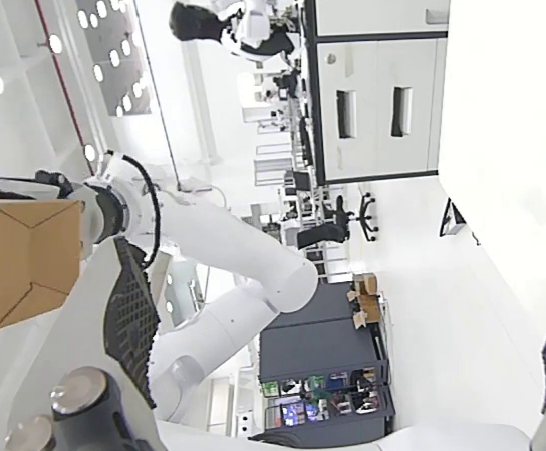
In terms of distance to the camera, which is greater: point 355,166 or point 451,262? Point 451,262
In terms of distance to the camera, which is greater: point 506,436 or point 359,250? Point 359,250
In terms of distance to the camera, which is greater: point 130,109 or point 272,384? Point 130,109
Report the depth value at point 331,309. About 5.86 m
